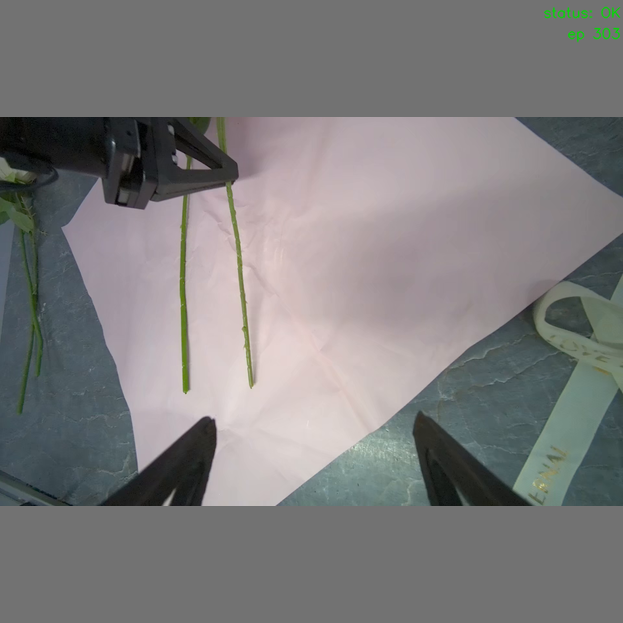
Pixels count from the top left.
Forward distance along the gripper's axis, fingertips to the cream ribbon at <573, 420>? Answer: 4.2 cm.
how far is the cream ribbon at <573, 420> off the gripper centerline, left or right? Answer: Right: 18.9 cm.
